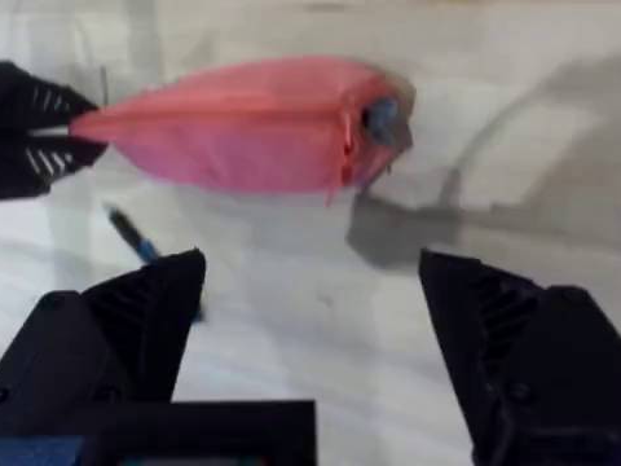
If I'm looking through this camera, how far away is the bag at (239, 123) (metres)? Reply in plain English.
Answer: The z-distance from the camera to the bag at (239, 123) is 0.279 metres.
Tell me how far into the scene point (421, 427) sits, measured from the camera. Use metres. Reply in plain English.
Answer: The distance from the camera to point (421, 427) is 0.358 metres.
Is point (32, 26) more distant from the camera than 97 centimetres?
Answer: No.
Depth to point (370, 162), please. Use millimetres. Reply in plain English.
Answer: Point (370, 162) has a depth from the camera of 289 millimetres.
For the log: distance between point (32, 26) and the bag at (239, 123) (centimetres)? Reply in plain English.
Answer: The distance of point (32, 26) from the bag at (239, 123) is about 31.2 centimetres.
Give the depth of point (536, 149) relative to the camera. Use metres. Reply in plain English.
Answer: Point (536, 149) appears at a camera distance of 0.292 metres.
